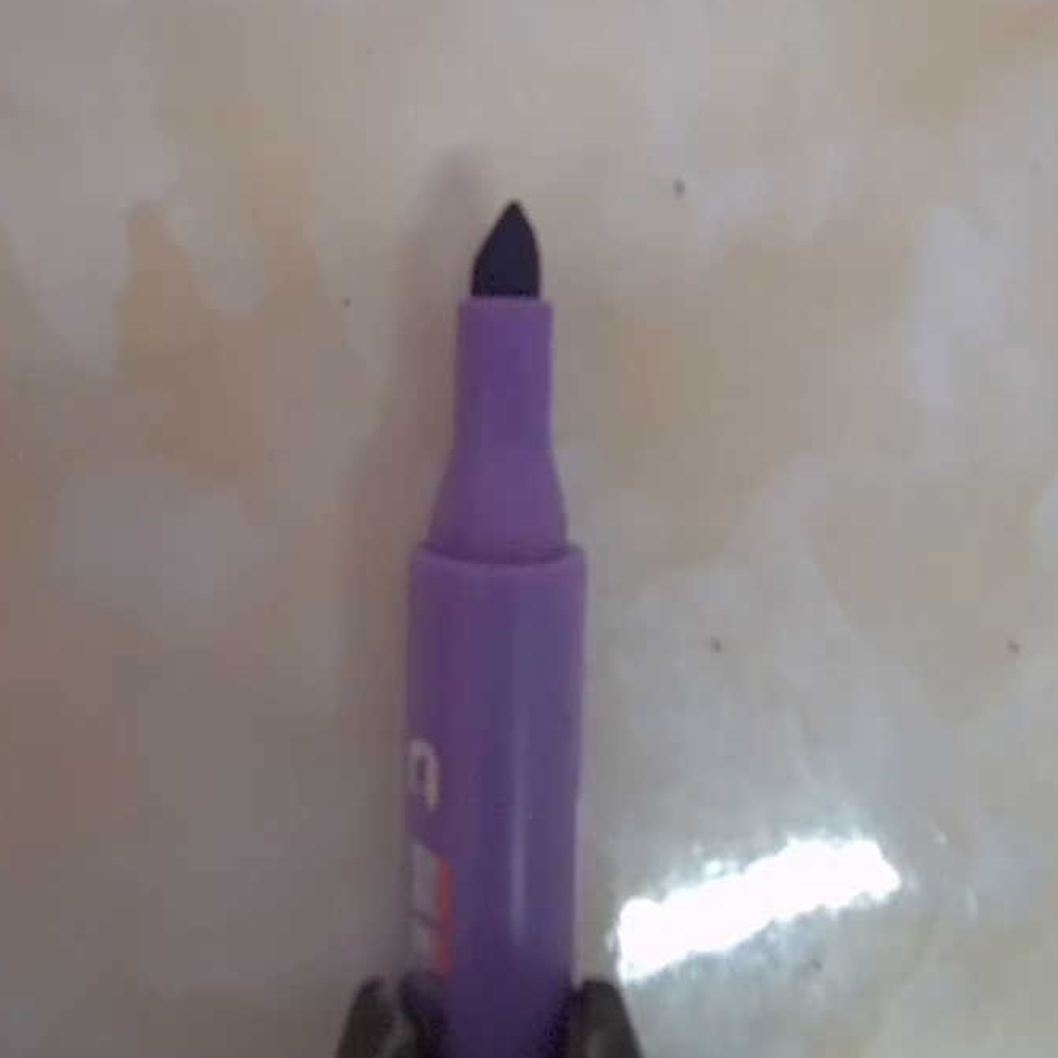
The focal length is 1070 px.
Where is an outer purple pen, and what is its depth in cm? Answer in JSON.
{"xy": [493, 692], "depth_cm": 8.5}
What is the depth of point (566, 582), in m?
0.09
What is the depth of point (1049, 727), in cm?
10.7
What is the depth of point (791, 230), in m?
0.10
